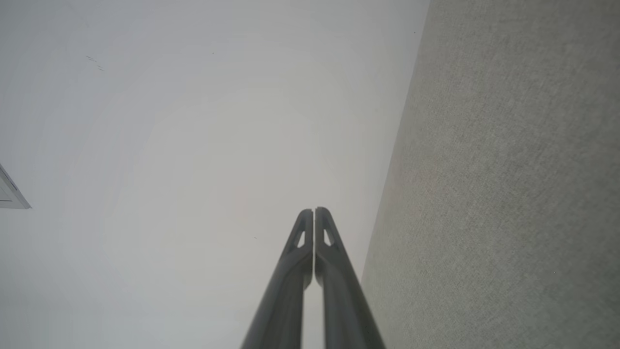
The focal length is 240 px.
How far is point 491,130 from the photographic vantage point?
18.2 cm

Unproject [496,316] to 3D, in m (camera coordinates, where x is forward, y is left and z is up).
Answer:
(0.173, -0.140, -0.107)

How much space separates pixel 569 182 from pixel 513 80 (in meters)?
0.079

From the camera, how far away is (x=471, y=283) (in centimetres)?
20.1

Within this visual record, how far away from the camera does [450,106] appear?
0.795ft

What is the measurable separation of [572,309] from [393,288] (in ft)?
0.937

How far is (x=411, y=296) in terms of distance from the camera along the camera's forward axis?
313 mm

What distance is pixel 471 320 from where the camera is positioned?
0.652 ft

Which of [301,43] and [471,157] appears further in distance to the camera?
[301,43]

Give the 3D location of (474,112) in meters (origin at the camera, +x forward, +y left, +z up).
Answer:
(0.203, -0.143, 0.053)

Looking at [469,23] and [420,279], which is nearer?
[469,23]

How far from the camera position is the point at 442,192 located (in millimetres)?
249

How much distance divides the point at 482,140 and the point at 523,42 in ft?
0.239

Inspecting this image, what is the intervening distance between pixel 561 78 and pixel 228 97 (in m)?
0.450

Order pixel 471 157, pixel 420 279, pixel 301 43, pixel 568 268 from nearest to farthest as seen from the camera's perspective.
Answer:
pixel 568 268, pixel 471 157, pixel 420 279, pixel 301 43

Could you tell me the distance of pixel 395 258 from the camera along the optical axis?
1.257 ft

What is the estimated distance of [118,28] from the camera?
0.397 m

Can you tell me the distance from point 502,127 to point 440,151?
8.5cm

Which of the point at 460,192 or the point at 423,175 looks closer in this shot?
the point at 460,192

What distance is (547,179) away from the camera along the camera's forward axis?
13.8cm

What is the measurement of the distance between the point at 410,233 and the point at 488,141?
177mm

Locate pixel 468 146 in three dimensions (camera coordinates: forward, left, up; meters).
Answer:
(0.209, -0.141, 0.024)

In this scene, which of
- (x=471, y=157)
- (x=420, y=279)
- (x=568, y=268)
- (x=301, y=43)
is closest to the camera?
(x=568, y=268)
